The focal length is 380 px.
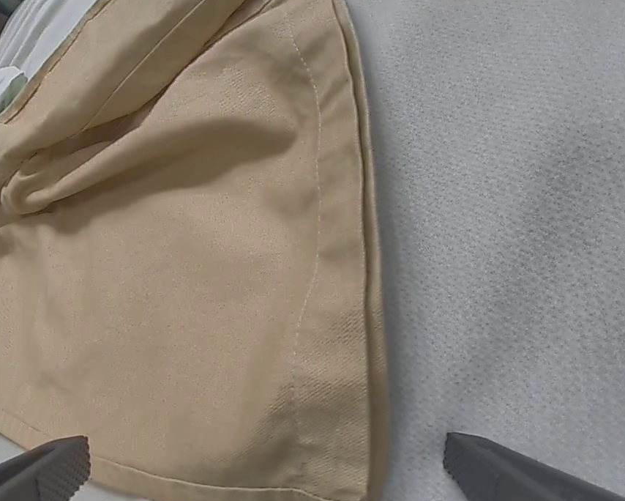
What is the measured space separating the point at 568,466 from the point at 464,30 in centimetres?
12.8

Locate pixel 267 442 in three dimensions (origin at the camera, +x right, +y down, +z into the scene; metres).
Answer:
(-0.012, 0.056, 0.102)

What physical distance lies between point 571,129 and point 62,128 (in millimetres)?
247

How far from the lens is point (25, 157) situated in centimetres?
20.4

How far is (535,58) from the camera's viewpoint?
98mm

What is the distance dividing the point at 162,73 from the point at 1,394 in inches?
10.09

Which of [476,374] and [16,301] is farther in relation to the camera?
[16,301]

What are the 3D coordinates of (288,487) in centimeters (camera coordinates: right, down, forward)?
(-0.5, 6.8, 9.9)

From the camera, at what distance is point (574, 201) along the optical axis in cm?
8.7

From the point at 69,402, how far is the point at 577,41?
26.6 cm

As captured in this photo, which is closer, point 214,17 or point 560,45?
point 560,45

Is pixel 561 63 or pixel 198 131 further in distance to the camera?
pixel 198 131

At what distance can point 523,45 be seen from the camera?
0.10 metres

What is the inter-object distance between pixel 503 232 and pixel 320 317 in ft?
0.17

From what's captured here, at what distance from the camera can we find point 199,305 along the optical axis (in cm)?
14.1

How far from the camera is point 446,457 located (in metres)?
0.09

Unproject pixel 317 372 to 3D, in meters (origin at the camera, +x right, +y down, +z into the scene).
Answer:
(0.002, 0.032, 0.098)

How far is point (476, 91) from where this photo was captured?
0.11 m

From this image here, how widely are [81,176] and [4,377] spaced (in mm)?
171

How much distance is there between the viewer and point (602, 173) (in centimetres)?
8.4

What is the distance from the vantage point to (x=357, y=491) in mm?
88

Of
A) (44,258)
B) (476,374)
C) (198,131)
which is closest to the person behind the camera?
(476,374)

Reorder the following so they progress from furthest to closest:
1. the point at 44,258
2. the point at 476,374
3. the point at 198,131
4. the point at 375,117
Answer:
the point at 44,258 → the point at 198,131 → the point at 375,117 → the point at 476,374
